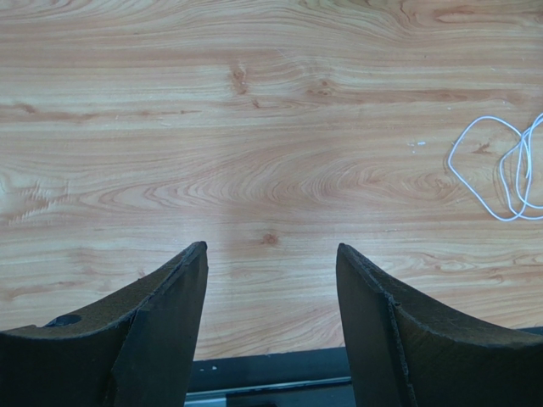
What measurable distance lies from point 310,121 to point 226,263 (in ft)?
0.567

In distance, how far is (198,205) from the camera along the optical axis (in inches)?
14.67

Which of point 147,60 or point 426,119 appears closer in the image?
point 147,60

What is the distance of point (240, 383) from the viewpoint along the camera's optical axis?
0.369 meters

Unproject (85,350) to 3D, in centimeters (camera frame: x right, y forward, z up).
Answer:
(-2.7, 5.2, -2.1)

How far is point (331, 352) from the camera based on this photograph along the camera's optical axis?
1.244 feet

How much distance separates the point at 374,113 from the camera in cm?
40.0

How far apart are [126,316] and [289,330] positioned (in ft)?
1.053

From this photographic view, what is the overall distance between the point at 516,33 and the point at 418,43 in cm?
12.5

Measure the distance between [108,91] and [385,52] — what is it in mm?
300

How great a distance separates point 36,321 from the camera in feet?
1.143

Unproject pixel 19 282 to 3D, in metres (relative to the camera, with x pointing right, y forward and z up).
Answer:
(-0.242, 0.349, -0.076)

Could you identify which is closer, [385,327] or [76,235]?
[385,327]

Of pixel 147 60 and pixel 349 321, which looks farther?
pixel 147 60

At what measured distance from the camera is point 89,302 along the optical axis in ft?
1.164

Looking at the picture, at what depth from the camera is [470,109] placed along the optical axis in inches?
16.27

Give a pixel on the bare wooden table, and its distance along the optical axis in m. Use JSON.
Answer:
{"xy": [161, 127], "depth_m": 0.374}

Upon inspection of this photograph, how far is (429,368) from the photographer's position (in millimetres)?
60
